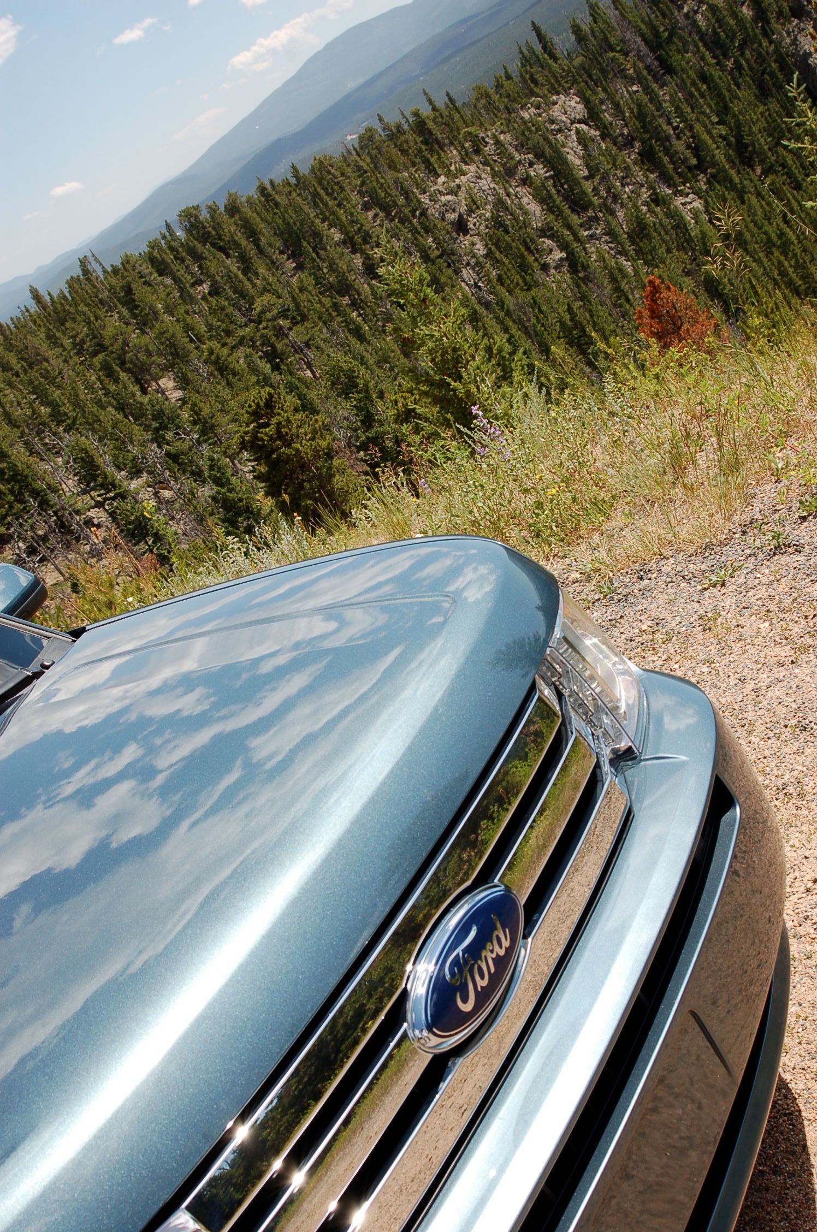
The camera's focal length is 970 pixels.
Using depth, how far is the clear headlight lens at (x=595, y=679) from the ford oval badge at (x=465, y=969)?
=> About 49.9 centimeters.
